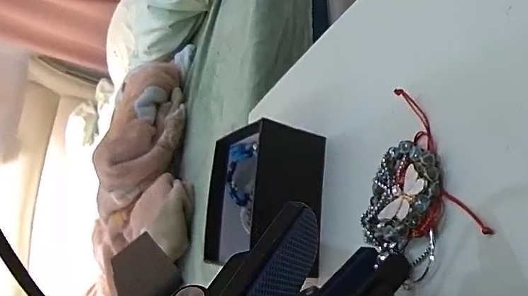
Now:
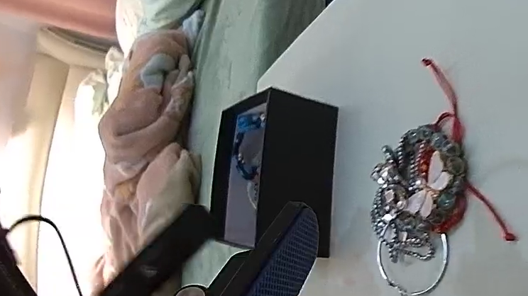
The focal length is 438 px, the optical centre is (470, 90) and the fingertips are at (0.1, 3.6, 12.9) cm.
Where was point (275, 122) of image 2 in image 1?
[266, 151]
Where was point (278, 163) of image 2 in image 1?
[270, 189]
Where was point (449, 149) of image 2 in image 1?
[426, 159]
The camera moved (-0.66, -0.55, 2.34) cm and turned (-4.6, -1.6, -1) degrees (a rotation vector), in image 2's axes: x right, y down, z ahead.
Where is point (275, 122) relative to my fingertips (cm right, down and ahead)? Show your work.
In image 1: (266, 151)
Lens distortion: too large to triangulate
Estimated depth ≈ 27.4 cm
Right of the camera ≈ -13.2 cm
Down from the camera ≈ 2.1 cm
Offset = (right, down, depth) − fingertips = (-13.2, 2.1, 27.4) − (0.1, 3.6, 12.9) = (-13.3, -1.5, 14.5) cm
Between the fingers? no
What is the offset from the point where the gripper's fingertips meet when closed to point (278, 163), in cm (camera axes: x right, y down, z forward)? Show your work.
In image 1: (270, 189)
Lens distortion: too large to triangulate
Estimated depth ≈ 27.0 cm
Right of the camera ≈ -12.9 cm
Down from the camera ≈ 4.9 cm
Offset = (right, down, depth) − fingertips = (-12.9, 4.9, 27.0) − (0.1, 3.6, 12.9) = (-13.0, 1.3, 14.1) cm
Between the fingers? no
